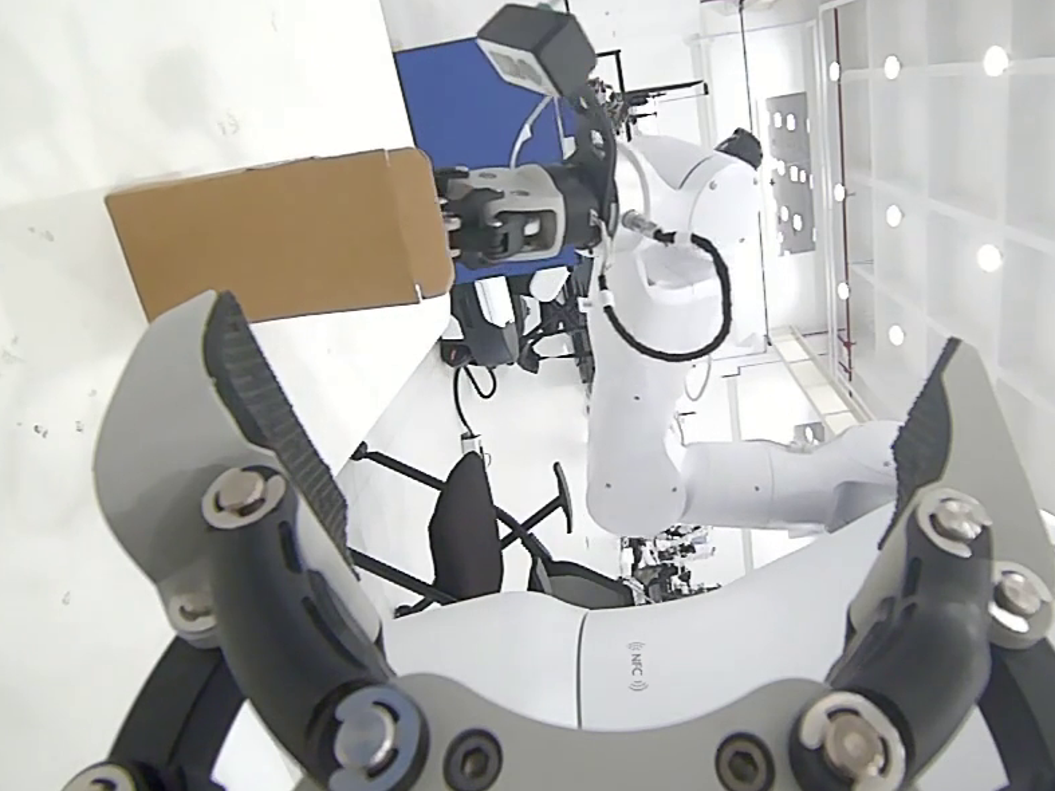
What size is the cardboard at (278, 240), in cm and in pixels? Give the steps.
Actual size ~ 17.3 cm
Edges: (124, 259), (443, 221)
Size in the image = sqrt((443 - 124)**2 + (259 - 221)**2) = 321 px
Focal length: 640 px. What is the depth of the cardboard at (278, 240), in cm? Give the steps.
Depth = focal length * actual size / size in the image = 640 * 17.3 / 321 = 34.5 cm
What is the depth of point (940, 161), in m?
6.299
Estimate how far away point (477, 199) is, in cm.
36.4
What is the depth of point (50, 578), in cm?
26.5
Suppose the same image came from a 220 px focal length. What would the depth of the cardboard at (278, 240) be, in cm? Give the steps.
Depth = focal length * actual size / size in the image = 220 * 17.3 / 321 = 11.9 cm
